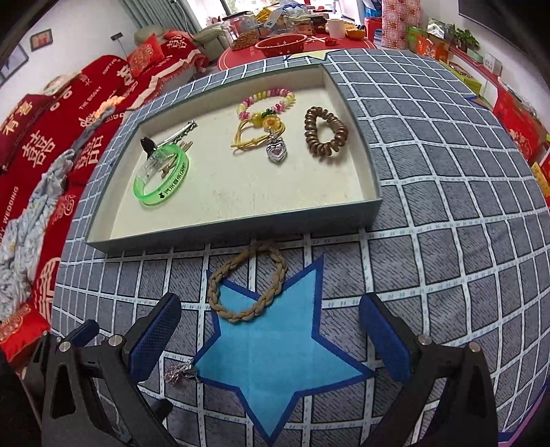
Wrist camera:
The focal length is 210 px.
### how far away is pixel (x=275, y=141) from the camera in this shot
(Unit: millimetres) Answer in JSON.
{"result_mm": 182}

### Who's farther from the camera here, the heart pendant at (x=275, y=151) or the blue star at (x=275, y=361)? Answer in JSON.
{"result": "heart pendant"}

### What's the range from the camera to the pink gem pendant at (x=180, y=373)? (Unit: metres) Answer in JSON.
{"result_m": 0.12}

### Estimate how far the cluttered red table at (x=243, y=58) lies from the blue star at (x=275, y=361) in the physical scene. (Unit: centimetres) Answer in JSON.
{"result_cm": 97}

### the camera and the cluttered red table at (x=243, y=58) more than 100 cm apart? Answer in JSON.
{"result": false}

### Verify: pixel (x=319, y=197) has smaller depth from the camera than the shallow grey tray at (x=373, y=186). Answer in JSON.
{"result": false}

